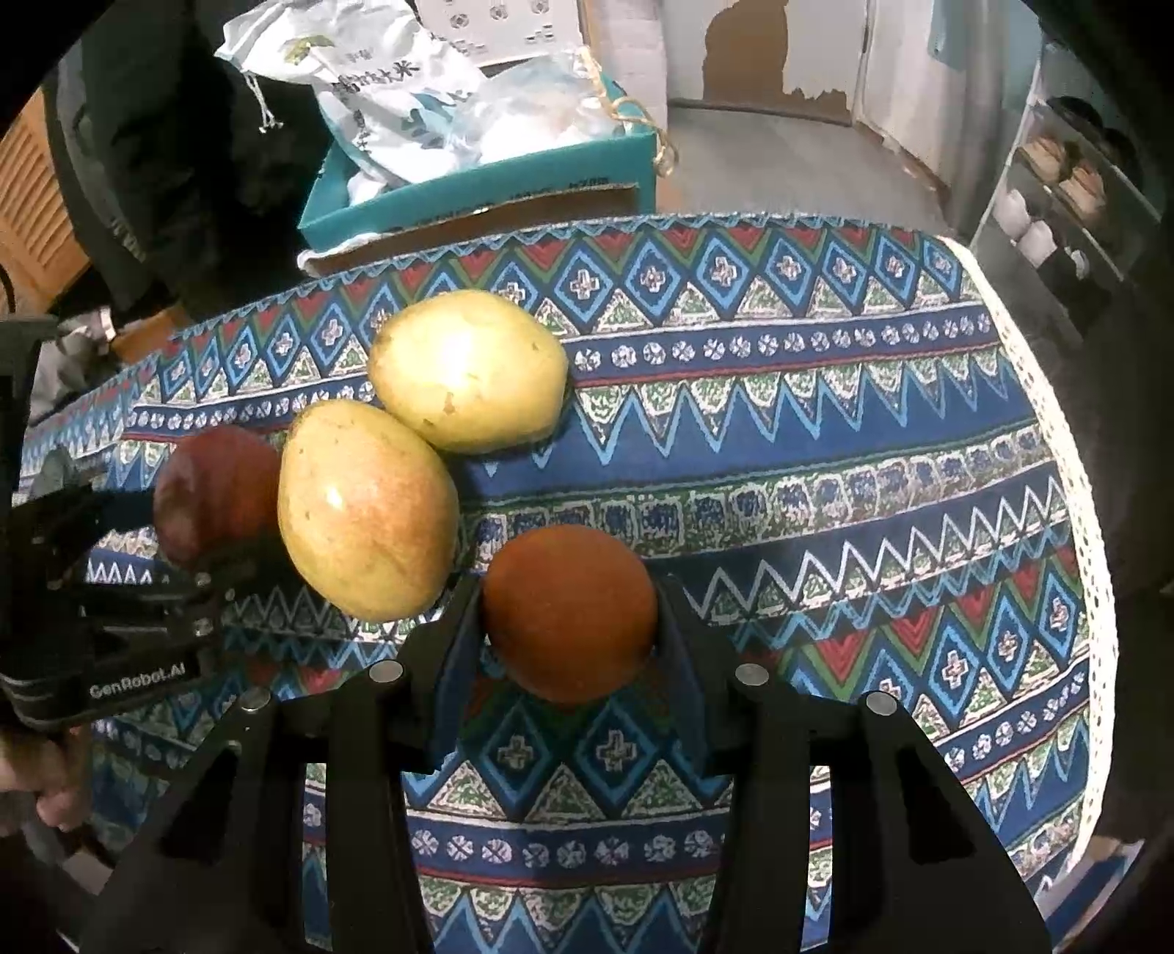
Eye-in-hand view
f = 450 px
### the small orange-red fruit located at <569, 613> broader than 9.5 centimeters
Write 1 for yes and 0 for no.
0

